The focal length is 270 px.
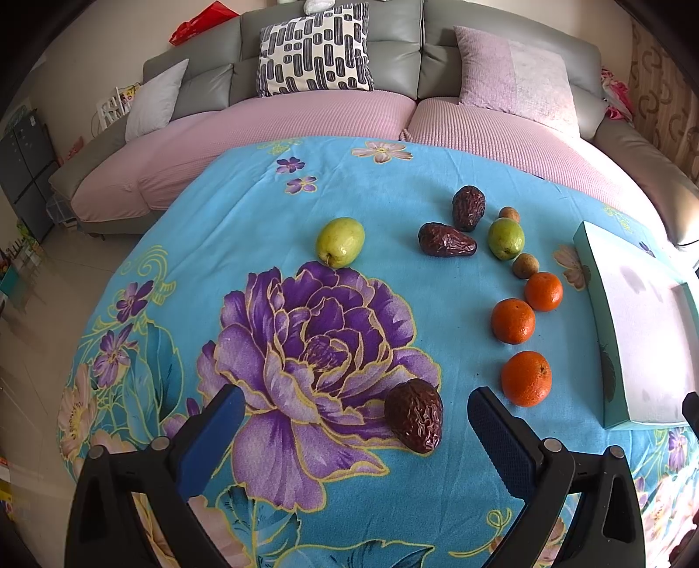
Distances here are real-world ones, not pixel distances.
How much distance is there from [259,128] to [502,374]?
64.0 centimetres

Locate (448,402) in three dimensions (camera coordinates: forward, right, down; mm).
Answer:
(164, 63, 63)

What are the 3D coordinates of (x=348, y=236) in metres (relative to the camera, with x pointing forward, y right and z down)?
(0.217, -0.005, -0.060)

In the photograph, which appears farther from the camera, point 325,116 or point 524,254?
point 325,116

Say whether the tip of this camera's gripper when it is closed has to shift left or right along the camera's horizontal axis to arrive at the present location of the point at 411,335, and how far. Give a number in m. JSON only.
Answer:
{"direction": "right", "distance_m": 0.042}

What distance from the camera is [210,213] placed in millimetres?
281

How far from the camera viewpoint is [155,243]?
0.256 meters

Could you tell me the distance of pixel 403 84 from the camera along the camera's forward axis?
2.249ft

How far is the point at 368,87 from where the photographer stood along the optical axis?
620 millimetres

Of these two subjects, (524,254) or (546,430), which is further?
(524,254)

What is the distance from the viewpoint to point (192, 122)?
66.5 cm

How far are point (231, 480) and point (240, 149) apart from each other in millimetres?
489

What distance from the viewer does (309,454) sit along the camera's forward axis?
147 millimetres

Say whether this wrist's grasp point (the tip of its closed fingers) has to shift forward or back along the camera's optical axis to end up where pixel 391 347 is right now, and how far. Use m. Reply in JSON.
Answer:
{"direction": "forward", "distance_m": 0.057}

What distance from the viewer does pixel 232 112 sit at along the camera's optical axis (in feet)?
1.964

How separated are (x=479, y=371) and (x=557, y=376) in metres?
0.074

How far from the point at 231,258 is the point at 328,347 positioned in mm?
135

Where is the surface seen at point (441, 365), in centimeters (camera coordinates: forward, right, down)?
(17.8, 6.0, 4.0)

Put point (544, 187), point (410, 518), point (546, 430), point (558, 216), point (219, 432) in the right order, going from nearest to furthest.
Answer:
point (219, 432), point (410, 518), point (546, 430), point (558, 216), point (544, 187)

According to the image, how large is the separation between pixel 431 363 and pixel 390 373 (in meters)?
0.030

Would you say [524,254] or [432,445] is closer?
[432,445]

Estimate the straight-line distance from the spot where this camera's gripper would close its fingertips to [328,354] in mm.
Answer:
57

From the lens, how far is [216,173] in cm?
34.1

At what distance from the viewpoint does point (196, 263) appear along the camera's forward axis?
23.5cm

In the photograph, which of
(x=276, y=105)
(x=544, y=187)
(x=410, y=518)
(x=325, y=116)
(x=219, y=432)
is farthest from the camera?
(x=276, y=105)

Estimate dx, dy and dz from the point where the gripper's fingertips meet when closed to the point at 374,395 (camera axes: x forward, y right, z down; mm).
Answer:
(39, 13, 22)

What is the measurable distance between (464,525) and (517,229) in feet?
0.822
